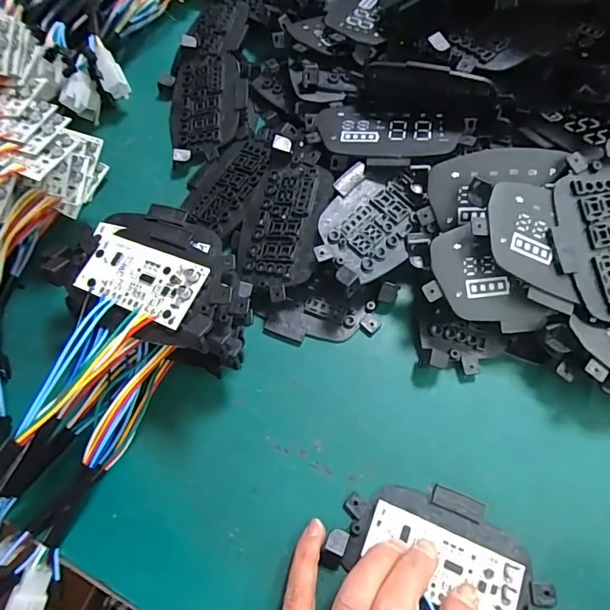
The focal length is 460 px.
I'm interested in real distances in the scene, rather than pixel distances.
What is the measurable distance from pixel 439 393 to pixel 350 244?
11.1cm

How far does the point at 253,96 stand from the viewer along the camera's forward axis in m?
0.391

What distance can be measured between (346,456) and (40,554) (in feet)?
0.605

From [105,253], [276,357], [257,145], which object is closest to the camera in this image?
[105,253]

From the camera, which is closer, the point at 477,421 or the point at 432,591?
the point at 432,591

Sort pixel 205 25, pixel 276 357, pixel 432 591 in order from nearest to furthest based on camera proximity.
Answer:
pixel 432 591 → pixel 276 357 → pixel 205 25

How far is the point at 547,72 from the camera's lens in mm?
335

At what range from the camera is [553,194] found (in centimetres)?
27.9

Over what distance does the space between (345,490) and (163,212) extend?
20.7 centimetres

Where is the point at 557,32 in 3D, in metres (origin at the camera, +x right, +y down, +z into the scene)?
(0.173, -0.187, 0.312)

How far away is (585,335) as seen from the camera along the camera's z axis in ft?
0.876

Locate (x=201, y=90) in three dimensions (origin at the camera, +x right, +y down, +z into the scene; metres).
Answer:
(-0.089, -0.183, 0.389)

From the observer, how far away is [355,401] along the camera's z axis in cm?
29.7

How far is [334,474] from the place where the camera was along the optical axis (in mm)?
281

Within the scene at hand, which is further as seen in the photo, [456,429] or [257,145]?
[257,145]

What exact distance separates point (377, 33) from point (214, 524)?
37.2 centimetres

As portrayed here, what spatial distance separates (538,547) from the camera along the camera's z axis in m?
0.260

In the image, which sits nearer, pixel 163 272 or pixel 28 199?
pixel 163 272

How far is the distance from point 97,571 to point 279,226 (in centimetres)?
23.5

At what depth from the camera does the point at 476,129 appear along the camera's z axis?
1.112 feet

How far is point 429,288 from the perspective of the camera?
11.05 inches

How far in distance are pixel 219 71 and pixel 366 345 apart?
266 mm

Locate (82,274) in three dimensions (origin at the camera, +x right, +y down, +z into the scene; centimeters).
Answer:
(-13.4, -1.8, 27.5)
